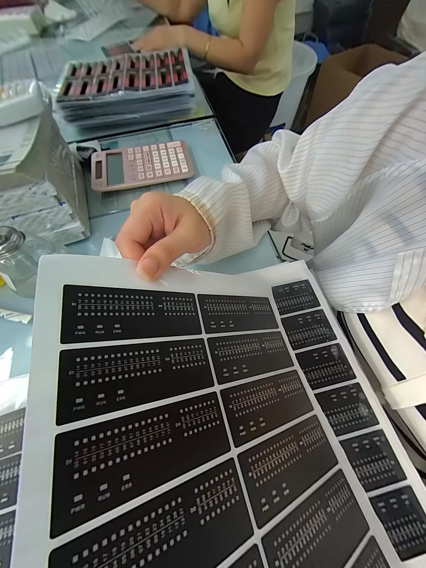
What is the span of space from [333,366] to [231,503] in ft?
0.502

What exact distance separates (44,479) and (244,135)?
1168mm

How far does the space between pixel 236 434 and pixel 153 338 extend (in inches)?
3.41

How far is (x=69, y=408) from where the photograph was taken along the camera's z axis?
0.363 ft

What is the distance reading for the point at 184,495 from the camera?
11.7 cm

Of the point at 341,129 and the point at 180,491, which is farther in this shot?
the point at 341,129

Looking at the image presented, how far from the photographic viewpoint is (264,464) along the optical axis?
5.87 inches

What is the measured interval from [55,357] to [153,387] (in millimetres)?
56

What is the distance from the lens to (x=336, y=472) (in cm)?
17.5

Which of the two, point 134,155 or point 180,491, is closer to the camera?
point 180,491

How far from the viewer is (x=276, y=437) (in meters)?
0.165

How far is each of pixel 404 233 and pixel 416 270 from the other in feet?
0.150

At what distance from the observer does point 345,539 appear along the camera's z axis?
0.148 meters

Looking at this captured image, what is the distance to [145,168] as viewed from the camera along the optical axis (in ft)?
1.317

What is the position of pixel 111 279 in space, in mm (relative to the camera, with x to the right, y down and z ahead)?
(-70, -3, 153)

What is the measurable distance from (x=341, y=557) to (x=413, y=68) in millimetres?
352

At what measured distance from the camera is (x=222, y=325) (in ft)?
0.638

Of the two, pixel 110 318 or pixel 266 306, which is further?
pixel 266 306

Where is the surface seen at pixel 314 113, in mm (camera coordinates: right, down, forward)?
(610, -1026, 1343)

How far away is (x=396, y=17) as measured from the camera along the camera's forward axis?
168.9 centimetres

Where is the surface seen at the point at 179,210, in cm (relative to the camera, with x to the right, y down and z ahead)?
(-2.8, -6.3, 19.0)

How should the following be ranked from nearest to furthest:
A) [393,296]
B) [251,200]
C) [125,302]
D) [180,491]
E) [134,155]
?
[180,491] < [125,302] < [393,296] < [251,200] < [134,155]

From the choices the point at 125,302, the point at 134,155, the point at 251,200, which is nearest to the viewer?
the point at 125,302
